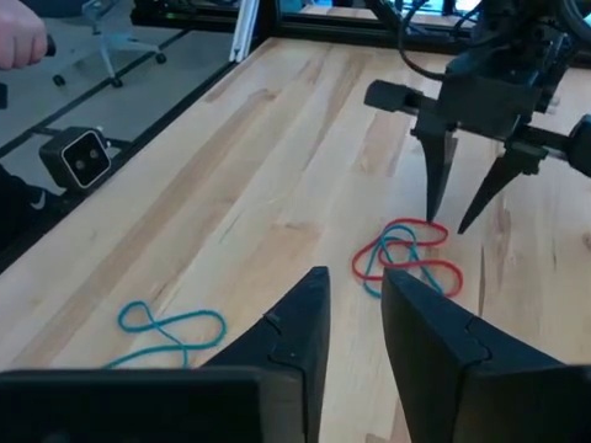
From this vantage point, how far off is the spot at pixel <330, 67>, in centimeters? about 59.2 cm
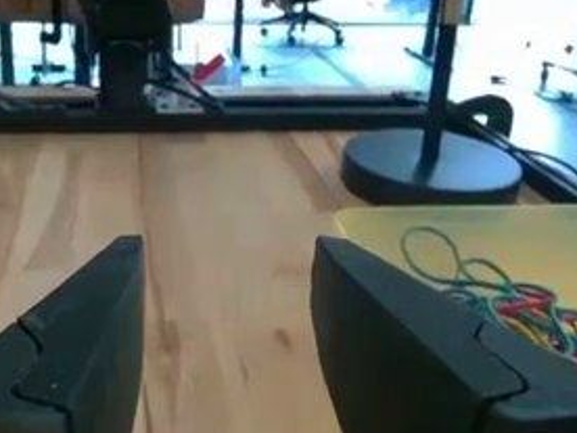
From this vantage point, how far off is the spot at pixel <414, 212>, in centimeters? about 43.3 cm
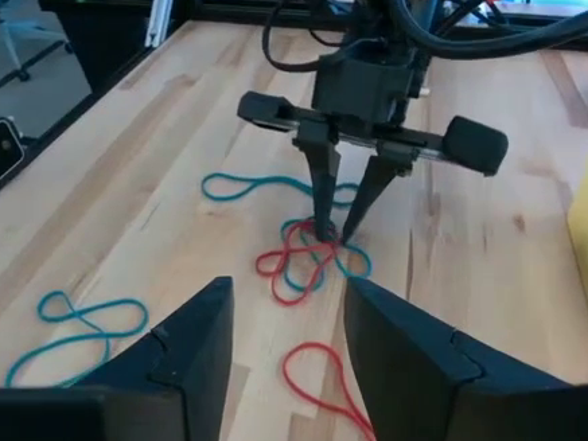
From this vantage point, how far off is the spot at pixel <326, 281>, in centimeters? about 32.0 cm
